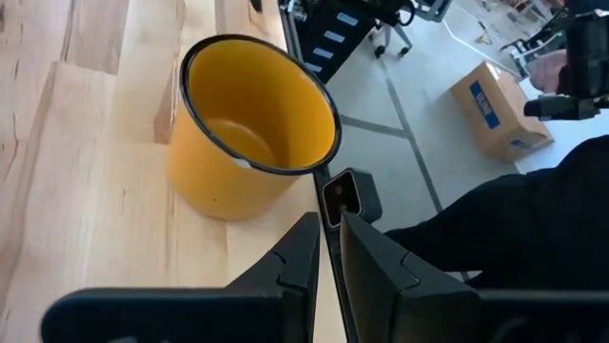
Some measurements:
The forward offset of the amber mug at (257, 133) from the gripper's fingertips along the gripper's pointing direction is 7in.
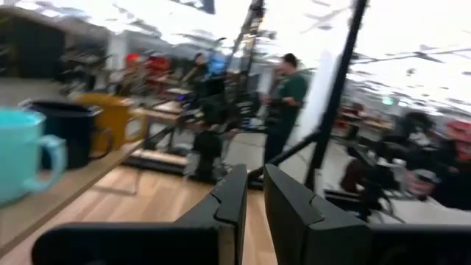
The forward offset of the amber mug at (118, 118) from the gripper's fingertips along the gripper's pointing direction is 14in.
